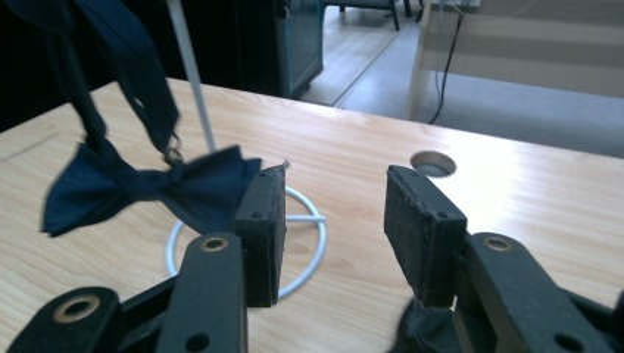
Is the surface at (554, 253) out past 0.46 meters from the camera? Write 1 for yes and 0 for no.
0
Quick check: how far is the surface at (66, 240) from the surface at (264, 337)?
0.207 meters
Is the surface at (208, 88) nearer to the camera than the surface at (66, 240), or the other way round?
the surface at (66, 240)
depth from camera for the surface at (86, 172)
0.160 meters
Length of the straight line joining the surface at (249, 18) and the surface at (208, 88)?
0.944 meters
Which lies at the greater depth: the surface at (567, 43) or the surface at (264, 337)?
the surface at (567, 43)
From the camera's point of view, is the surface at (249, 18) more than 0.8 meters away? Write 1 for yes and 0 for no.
1
